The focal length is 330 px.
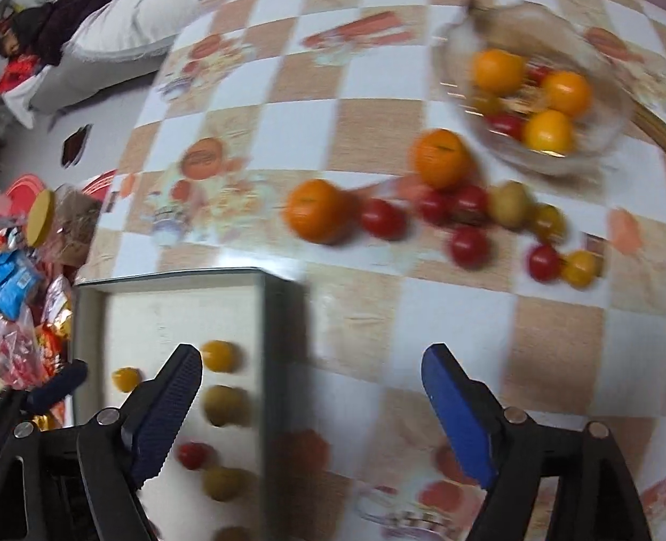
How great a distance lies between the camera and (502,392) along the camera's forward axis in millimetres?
156

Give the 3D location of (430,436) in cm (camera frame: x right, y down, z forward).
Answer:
(5.6, 9.4, 16.3)

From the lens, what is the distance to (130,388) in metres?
0.216

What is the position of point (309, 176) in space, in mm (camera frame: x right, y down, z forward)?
(-16, -64, 219)

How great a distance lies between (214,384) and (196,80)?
30.2 centimetres

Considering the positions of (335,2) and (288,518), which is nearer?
(288,518)

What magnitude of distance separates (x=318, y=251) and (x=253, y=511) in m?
0.188

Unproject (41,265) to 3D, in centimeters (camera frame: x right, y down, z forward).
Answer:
(-65.0, -0.5, 52.1)

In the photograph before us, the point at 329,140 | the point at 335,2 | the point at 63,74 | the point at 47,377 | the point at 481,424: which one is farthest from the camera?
the point at 63,74

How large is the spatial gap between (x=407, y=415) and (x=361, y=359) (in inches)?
1.69

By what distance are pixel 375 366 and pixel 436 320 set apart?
4.3cm

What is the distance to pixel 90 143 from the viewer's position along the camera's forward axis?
53.03 inches

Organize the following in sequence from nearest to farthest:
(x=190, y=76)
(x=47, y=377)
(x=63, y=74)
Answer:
(x=190, y=76)
(x=47, y=377)
(x=63, y=74)

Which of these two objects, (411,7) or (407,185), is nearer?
(407,185)

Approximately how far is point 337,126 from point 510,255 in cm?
14.6

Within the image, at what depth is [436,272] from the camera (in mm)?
181

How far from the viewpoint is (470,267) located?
0.176 meters

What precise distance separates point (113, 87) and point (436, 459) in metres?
2.201

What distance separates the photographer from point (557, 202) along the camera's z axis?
164 millimetres

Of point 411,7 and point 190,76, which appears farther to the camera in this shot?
point 190,76

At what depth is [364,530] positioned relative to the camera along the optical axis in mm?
160

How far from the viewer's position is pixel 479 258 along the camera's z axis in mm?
164

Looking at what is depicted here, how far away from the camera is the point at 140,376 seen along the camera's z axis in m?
0.227
